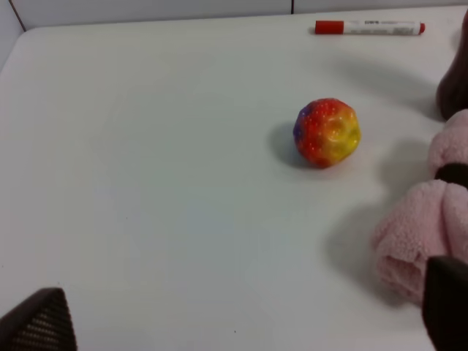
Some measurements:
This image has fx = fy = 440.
Question: What's the minimum gripper opening that fits around the ball at (327, 131)?
A: 1.1 centimeters B: 2.0 centimeters C: 6.5 centimeters D: 3.6 centimeters
Answer: C

Question: How far away does the marker at (369, 28) sit from the point where this was shot?
A: 61.3 centimeters B: 92.1 centimeters
Answer: A

Question: Estimate how far the marker at (369, 28) lies from the ball at (327, 131) in the physical scene.
A: 13.9 centimeters B: 7.5 centimeters C: 48.6 centimeters D: 26.0 centimeters
Answer: D

Question: Guess how far the ball at (327, 131) is from the lens.
A: 43.0 centimeters B: 11.0 centimeters C: 21.7 centimeters
Answer: A

